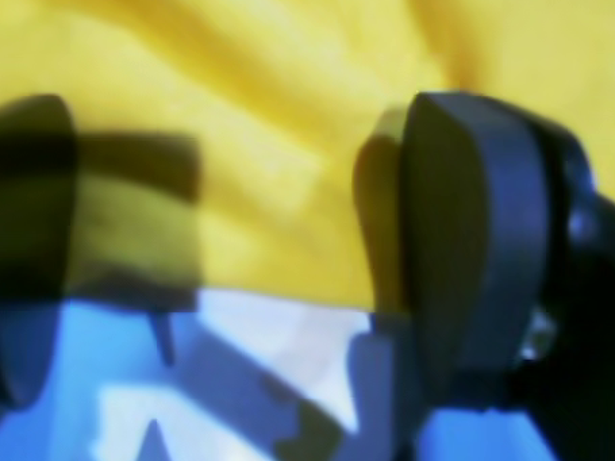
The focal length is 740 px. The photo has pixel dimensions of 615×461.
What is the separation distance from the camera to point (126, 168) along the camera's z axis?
117 millimetres

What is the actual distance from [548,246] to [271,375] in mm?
52

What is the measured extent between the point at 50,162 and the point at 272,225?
0.04 meters

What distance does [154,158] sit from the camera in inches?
4.63

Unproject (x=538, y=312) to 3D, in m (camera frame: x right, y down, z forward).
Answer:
(0.025, 0.009, 0.083)

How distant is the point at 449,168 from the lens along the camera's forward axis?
0.09 meters

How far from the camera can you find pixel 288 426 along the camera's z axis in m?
0.12

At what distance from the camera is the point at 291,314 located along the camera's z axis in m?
0.12

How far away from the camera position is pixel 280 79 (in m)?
0.12

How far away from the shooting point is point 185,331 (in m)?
0.12

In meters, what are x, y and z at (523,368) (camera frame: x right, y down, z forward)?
(0.025, 0.016, 0.088)

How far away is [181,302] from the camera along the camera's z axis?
117 millimetres

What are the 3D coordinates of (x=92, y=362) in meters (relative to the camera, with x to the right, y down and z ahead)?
(-0.034, 0.021, 0.115)

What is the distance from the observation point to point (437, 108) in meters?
0.09

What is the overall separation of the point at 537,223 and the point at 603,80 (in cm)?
5.9
